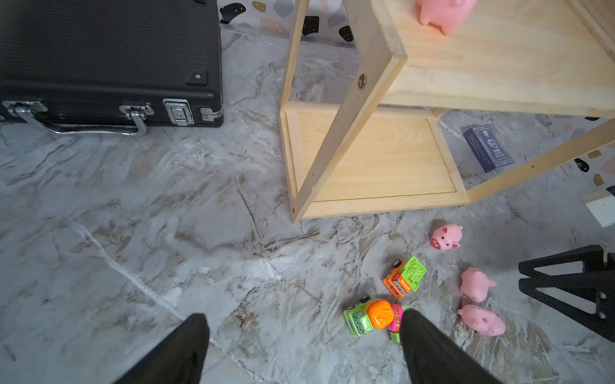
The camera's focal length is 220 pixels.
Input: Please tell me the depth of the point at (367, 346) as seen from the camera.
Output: 26.4cm
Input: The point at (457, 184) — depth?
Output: 36.3cm
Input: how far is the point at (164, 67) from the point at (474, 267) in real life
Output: 51.4cm
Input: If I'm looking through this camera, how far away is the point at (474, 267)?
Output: 34.2cm
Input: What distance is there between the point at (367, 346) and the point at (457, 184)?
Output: 28.1cm
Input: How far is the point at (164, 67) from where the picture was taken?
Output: 26.4cm
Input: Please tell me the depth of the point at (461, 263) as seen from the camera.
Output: 33.8cm
